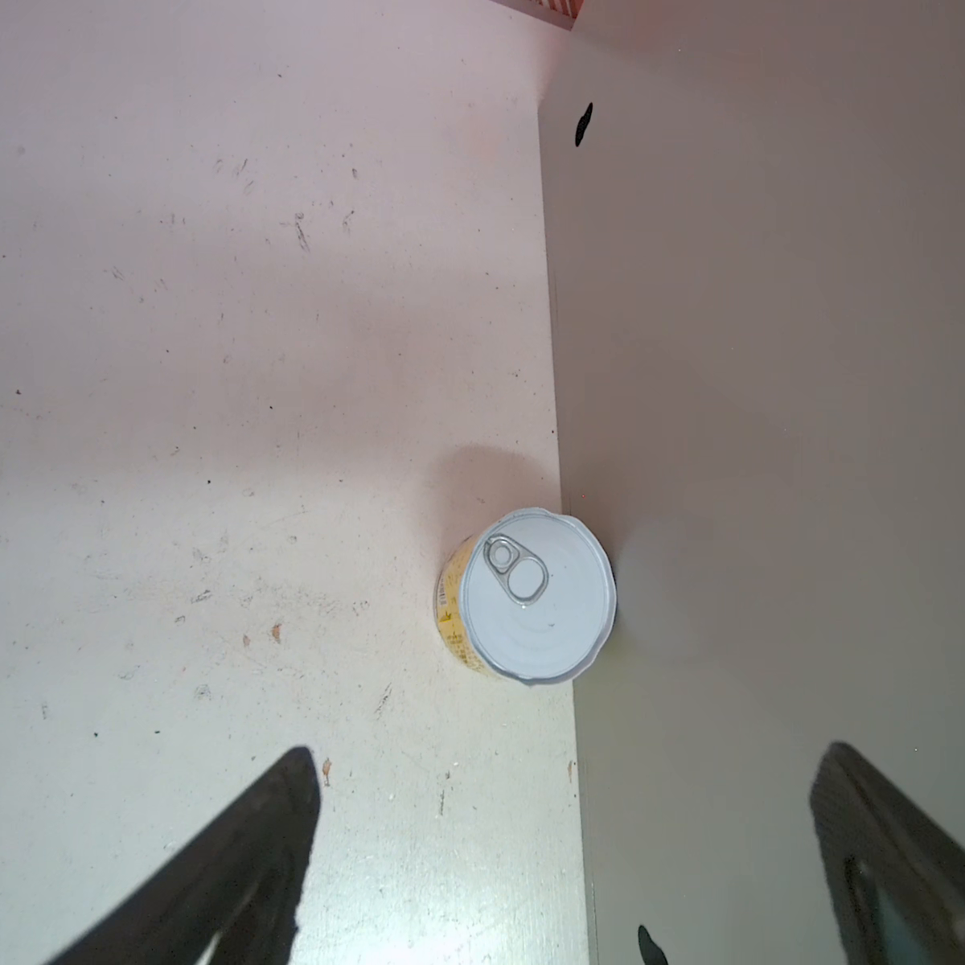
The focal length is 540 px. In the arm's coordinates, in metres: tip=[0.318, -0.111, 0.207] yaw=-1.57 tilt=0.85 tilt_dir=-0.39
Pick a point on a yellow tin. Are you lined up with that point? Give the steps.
Yellow tin: pixel (535, 597)
Going straight down, the gripper lands at: (399, 700)
Error right in the picture ≈ 0.048 m
Error up in the picture ≈ 0.042 m
Picture right, in the arm's axes = (cos(yaw), sin(yaw)) = (cos(-1.57), sin(-1.57)) = (0.001, -1.000)
Picture up, in the arm's axes = (-sin(yaw), cos(yaw)) = (1.000, 0.001)
Move = error right × picture right + error up × picture up = 0.048 × (0.001, -1.000) + 0.042 × (1.000, 0.001) = (0.042, -0.048) m
New position = tip + move = (0.318, -0.111) + (0.042, -0.048) = (0.360, -0.159) m
Length of the move = √(0.042² + (-0.048)²) = 0.064 m
Lined up (within 0.02 m)? 0.064 ≥ 0.02, so no
